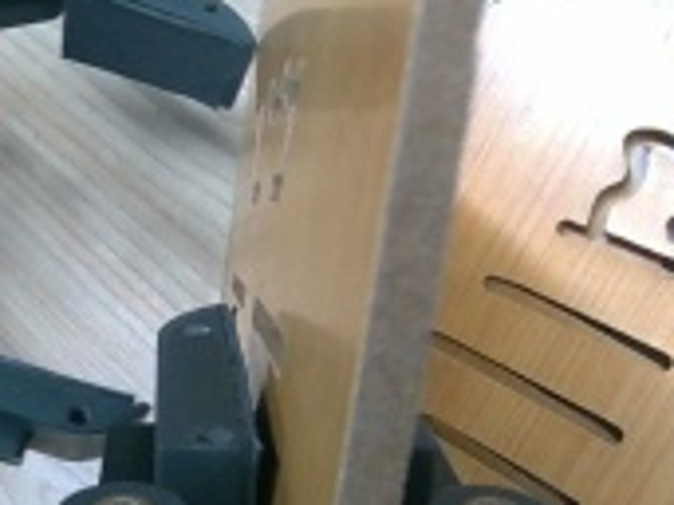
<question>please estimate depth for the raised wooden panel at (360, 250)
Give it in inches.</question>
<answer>2.3 inches.</answer>
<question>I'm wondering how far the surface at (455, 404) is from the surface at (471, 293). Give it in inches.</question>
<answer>0.9 inches.</answer>
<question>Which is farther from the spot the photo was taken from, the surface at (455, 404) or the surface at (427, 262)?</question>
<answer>The surface at (455, 404).</answer>
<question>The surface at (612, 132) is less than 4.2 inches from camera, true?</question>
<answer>No.</answer>
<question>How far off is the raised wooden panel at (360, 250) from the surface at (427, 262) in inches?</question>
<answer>0.2 inches.</answer>
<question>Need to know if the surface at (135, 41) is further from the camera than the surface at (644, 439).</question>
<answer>Yes.</answer>
